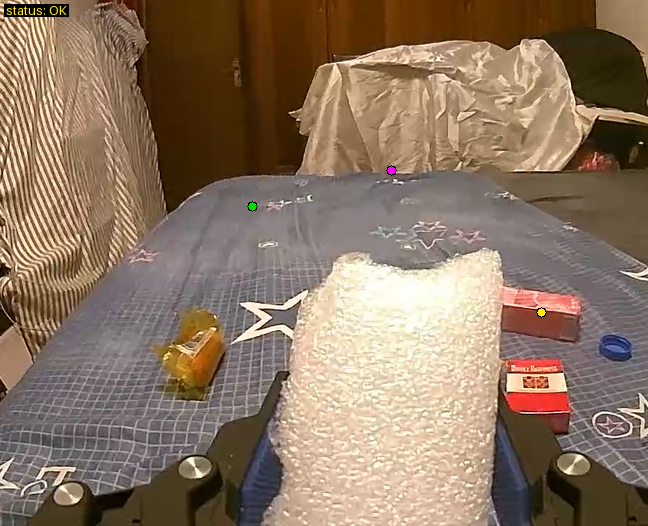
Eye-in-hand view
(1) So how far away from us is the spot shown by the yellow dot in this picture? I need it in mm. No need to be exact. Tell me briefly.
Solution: Looks like 465 mm.
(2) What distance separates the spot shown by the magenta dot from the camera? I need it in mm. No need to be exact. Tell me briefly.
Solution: Looks like 1647 mm.
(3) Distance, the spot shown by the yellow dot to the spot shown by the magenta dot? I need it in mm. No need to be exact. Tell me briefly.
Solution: Best guess: 1252 mm.
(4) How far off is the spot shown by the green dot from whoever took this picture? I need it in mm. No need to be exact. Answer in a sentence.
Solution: I'd say 1037 mm.
